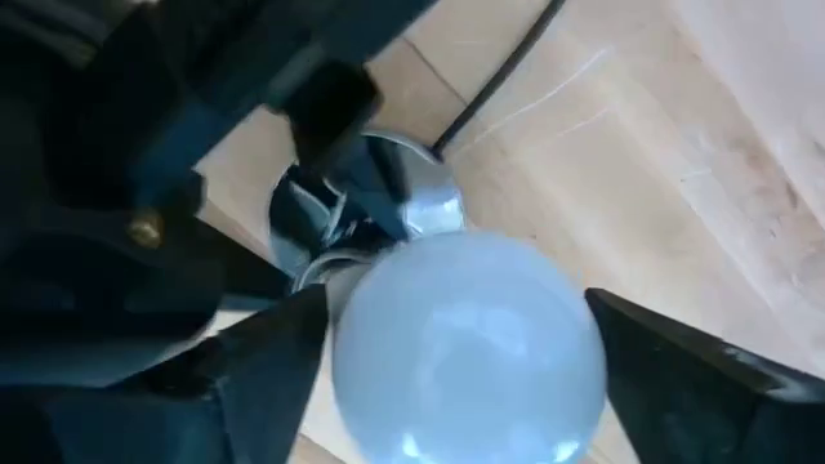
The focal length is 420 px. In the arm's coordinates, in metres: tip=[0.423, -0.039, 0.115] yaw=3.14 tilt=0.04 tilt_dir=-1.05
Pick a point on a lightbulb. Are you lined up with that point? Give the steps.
Lightbulb: pixel (467, 347)
Spot straight below the gripper: (457, 303)
Error right in the picture ≈ 0.000 m
Error up in the picture ≈ 0.005 m, ignoring height (the point only appears below the landing spot because of the viewpoint)
Picture right, in the arm's axes = (cos(yaw), sin(yaw)) = (cos(3.14), sin(3.14)) = (-1.000, 0.002)
Picture up, in the arm's axes = (-sin(yaw), cos(yaw)) = (-0.002, -1.000)
Move = error right * picture right + error up * picture up = 0.000 * (-1.000, 0.002) + 0.005 * (-0.002, -1.000) = (0.000, -0.005) m
Goal = tip + move = (0.423, -0.039) + (0.000, -0.005) = (0.423, -0.044) m
Length of the move = sqrt(0.000^2 + (-0.005)^2) = 0.005 m
Lined up (within 0.02 m)? 0.005 < 0.02, so yes
